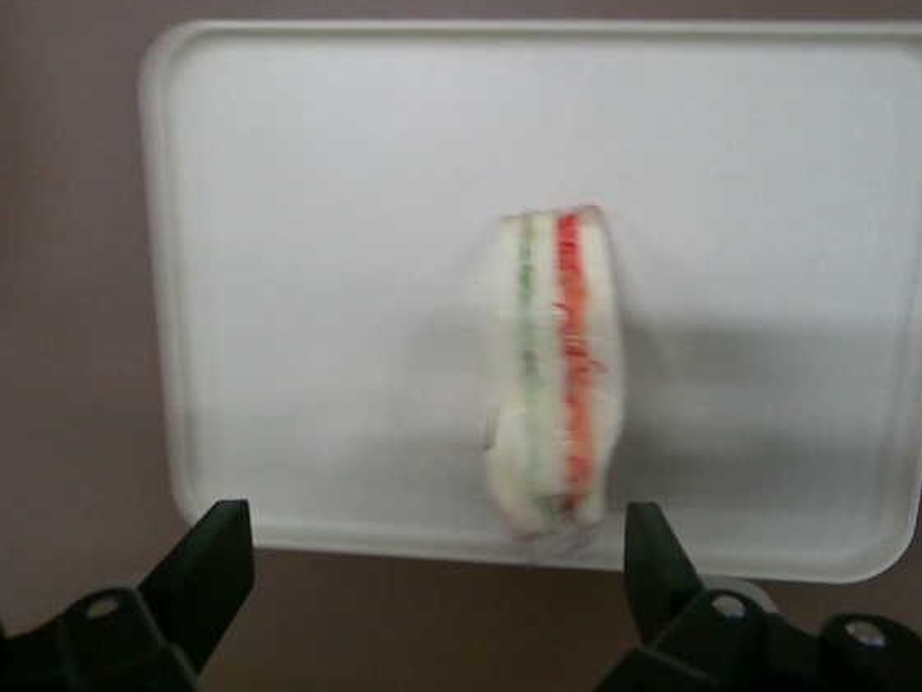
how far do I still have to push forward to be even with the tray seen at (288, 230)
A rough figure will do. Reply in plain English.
Looks like 162 millimetres.
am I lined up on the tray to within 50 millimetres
no
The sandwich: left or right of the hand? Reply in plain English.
Right, no doubt.
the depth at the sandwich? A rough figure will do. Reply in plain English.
The camera is 272 millimetres from the sandwich.
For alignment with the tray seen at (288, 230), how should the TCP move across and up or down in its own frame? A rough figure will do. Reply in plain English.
It's 86 millimetres left and 63 millimetres up.
